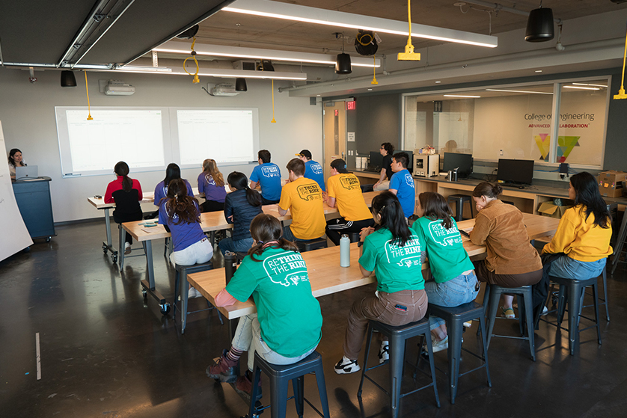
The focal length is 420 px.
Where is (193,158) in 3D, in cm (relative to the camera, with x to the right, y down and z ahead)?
(-263, -111, 919)

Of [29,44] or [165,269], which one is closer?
[29,44]

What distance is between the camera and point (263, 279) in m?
2.14

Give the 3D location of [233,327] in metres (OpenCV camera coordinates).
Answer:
(-0.52, 0.76, 2.72)

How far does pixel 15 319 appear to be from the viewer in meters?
3.96

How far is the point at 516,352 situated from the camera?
10.7 feet

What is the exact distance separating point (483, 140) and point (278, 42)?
3.97m

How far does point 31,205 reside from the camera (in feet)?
21.4

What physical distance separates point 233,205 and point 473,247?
7.17ft

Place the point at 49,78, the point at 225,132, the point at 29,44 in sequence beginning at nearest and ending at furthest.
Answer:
the point at 29,44 < the point at 49,78 < the point at 225,132

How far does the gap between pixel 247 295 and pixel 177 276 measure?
6.10 ft

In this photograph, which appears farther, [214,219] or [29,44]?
[214,219]

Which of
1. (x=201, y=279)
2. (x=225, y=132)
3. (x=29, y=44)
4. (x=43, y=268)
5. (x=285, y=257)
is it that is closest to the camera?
(x=285, y=257)

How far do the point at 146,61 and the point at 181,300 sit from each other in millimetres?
5902

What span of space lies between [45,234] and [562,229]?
7116mm

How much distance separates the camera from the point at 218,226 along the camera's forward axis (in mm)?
4275

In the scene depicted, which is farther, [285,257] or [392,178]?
[392,178]

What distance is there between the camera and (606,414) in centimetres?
254

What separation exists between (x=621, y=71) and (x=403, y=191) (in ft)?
10.7

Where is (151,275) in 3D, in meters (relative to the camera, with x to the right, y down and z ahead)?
(-1.64, 0.67, 4.26)

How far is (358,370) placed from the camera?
9.90ft

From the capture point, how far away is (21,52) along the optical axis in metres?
3.90

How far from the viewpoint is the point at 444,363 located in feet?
10.2
